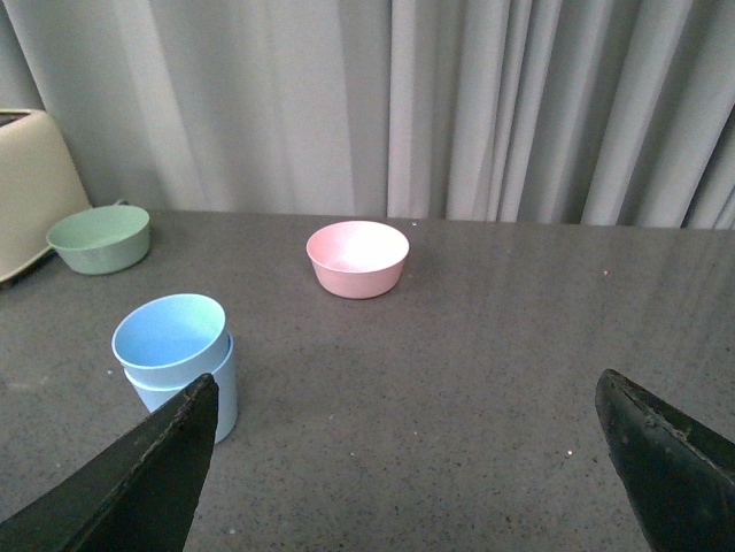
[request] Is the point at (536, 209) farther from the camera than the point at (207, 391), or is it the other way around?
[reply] the point at (536, 209)
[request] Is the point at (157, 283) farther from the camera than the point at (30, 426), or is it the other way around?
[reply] the point at (157, 283)
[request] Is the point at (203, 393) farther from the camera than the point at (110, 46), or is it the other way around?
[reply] the point at (110, 46)
